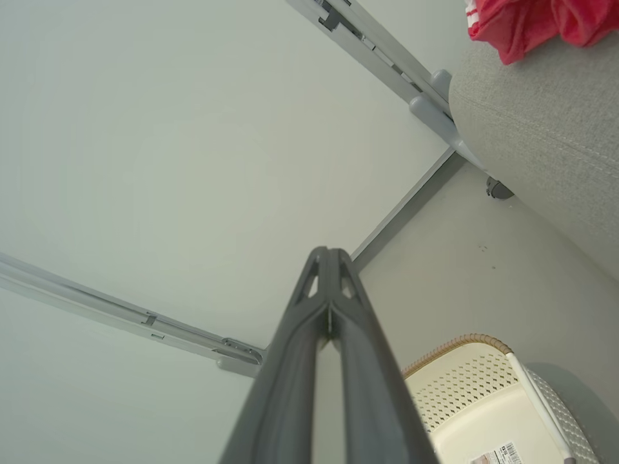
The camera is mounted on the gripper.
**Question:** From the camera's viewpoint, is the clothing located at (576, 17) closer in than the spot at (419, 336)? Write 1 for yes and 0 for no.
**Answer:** 1

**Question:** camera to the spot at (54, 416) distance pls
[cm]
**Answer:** About 68 centimeters.

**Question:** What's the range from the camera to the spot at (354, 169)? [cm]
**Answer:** About 80 centimeters.

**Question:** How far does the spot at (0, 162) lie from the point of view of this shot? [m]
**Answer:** About 0.73 meters.

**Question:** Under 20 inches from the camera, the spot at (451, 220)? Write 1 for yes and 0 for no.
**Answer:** 0

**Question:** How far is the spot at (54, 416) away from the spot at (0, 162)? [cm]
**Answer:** About 60 centimeters.

